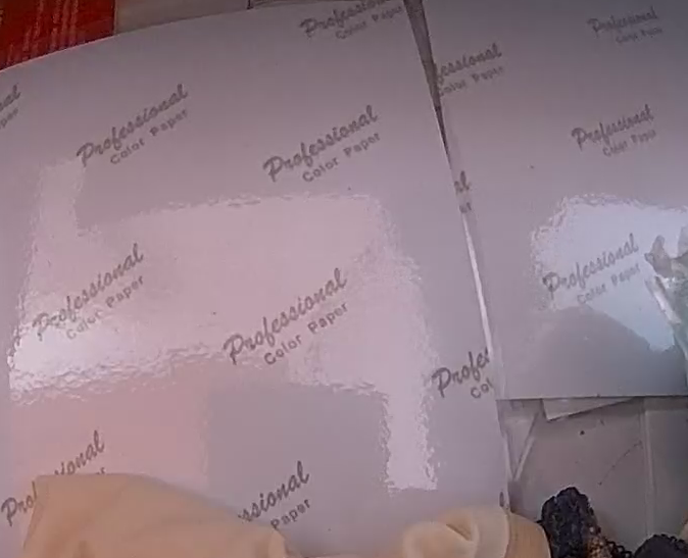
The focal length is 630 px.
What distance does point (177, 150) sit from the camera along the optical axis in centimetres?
14.2

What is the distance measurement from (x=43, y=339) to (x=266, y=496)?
62mm

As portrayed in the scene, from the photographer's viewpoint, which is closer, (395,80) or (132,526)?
(132,526)

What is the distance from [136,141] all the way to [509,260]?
90 millimetres

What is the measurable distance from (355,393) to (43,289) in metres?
0.075

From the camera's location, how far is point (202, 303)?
13.2 centimetres

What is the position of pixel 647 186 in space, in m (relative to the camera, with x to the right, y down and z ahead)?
(0.075, -0.027, 0.144)

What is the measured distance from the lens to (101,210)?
0.451 feet

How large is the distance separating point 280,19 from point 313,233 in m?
0.062

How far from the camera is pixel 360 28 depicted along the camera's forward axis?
0.153m

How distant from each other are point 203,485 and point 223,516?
0.012 m

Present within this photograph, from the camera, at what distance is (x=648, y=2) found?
0.532 feet

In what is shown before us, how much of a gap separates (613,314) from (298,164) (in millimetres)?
78

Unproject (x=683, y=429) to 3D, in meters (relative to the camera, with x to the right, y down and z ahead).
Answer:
(0.079, 0.030, 0.127)

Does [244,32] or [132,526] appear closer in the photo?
[132,526]

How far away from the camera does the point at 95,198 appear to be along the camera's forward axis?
0.454ft

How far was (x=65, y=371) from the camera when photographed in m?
0.127

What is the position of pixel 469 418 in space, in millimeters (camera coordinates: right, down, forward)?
(26, 28, 127)

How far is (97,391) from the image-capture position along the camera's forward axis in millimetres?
126

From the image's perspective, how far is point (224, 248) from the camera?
0.135 meters
